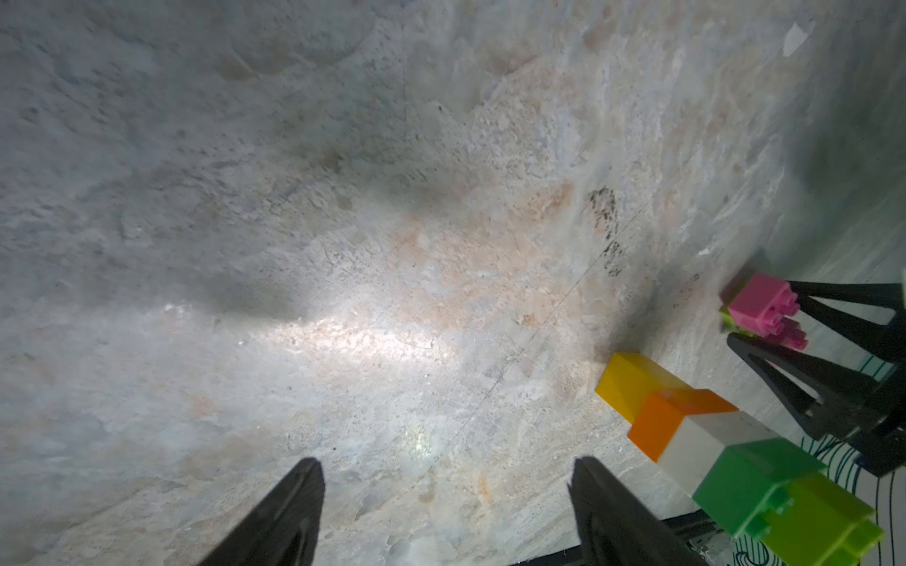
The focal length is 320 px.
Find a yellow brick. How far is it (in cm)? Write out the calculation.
Position in the image: (633, 376)
Opposite edges: (620, 414), (656, 364)
Span in pixels = √((656 − 620)² + (414 − 364)²) = 62 px
Physical span ≈ 4.0 cm
Distance from the camera = focal length × physical span ÷ span in pixels = 320 × 4.0 ÷ 62 = 20.6 cm
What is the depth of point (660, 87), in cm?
15.2
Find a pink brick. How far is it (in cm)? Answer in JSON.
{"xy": [762, 303], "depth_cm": 23.6}
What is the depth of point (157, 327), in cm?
10.9
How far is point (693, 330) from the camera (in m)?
0.250
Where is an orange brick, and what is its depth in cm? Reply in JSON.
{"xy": [668, 405], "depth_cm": 17.4}
